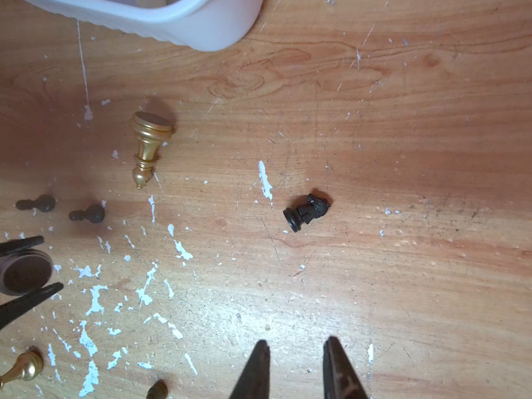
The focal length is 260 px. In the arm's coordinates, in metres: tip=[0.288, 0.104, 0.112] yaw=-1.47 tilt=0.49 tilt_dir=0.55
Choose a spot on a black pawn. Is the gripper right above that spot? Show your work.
Black pawn: at (159, 390)
Going straight down, the gripper lands at: (330, 273)
Offset right in the picture ≈ -0.145 m
Offset up in the picture ≈ -0.103 m
Picture right, in the arm's axes = (cos(yaw), sin(yaw)) = (cos(-1.47), sin(-1.47)) = (0.101, -0.995)
Picture up, in the arm's axes = (-sin(yaw), cos(yaw)) = (0.995, 0.101)
Move = offset right * picture right + offset up * picture up = -0.145 * (0.101, -0.995) + (-0.103) * (0.995, 0.101) = (-0.117, 0.134) m
Goal = tip + move = (0.288, 0.104) + (-0.117, 0.134) = (0.171, 0.238) m
Length of the move = sqrt((-0.117)^2 + 0.134^2) = 0.178 m
Lined up (within 0.02 m)? 0.178 >= 0.02, so no
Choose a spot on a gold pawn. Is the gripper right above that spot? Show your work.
Gold pawn: at (26, 369)
Going straight down, the gripper lands at: (330, 273)
Offset right in the picture ≈ -0.288 m
Offset up in the picture ≈ -0.102 m
Picture right, in the arm's axes = (cos(yaw), sin(yaw)) = (cos(-1.47), sin(-1.47)) = (0.101, -0.995)
Picture up, in the arm's axes = (-sin(yaw), cos(yaw)) = (0.995, 0.101)
Move = offset right * picture right + offset up * picture up = -0.288 * (0.101, -0.995) + (-0.102) * (0.995, 0.101) = (-0.131, 0.276) m
Goal = tip + move = (0.288, 0.104) + (-0.131, 0.276) = (0.157, 0.380) m
Length of the move = sqrt((-0.131)^2 + 0.276^2) = 0.306 m
Lined up (within 0.02 m)? 0.306 >= 0.02, so no
